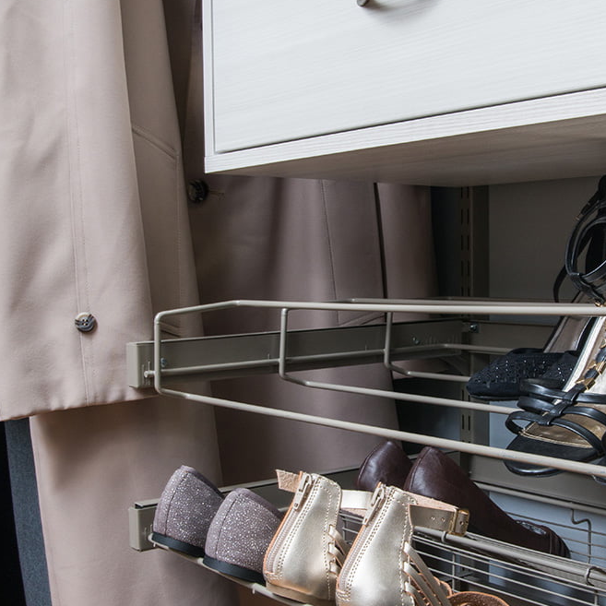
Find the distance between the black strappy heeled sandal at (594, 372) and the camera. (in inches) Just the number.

44.3

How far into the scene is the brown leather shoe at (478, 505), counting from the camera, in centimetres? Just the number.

125.8

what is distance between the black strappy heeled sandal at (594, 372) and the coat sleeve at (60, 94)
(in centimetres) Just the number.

55.8

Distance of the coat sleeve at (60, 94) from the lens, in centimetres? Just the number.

133.1

